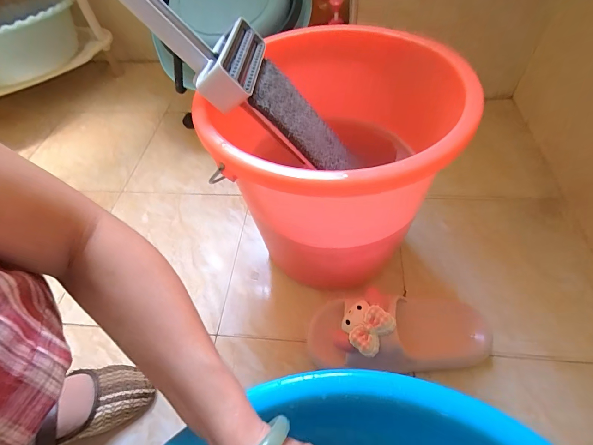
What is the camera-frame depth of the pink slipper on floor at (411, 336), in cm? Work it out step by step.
Edges: (309, 325), (492, 338)
Actual span across the view: about 25.6 cm
Span in pixels = sqrt((492 - 309)^2 + (338 - 325)^2) = 183 px
Focal length: about 320 px
Distance = focal length * actual span / span in pixels = 320 * 25.6 / 183 = 44.8 cm
